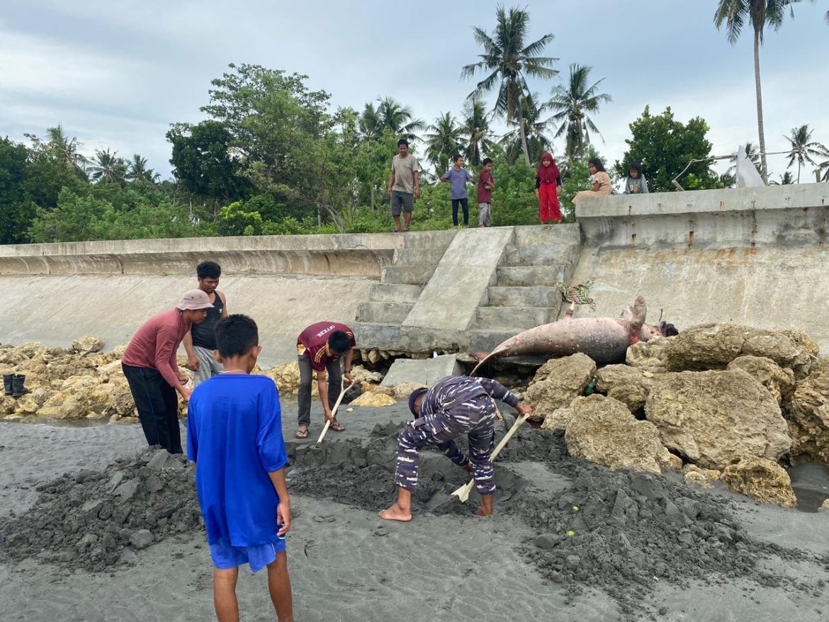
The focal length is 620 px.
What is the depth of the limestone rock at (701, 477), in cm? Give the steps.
Endpoints: (683, 470), (720, 479)
True size: about 25.9 cm
Size in pixels = sqrt((720 - 683)^2 + (479 - 470)^2) = 38 px
Distance from the camera = focal length * true size / size in pixels = 620 * 25.9 / 38 = 422.6 cm
